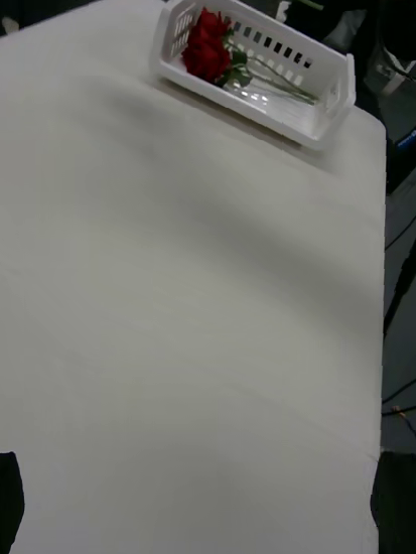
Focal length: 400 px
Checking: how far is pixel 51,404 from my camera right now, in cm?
33.6 cm.

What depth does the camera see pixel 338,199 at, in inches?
27.6 in.

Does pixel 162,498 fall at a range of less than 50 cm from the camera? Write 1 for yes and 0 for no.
1

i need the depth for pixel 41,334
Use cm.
36.8 cm.

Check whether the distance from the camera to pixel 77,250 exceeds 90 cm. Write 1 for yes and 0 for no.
0

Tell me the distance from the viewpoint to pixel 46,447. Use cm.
31.5 cm.

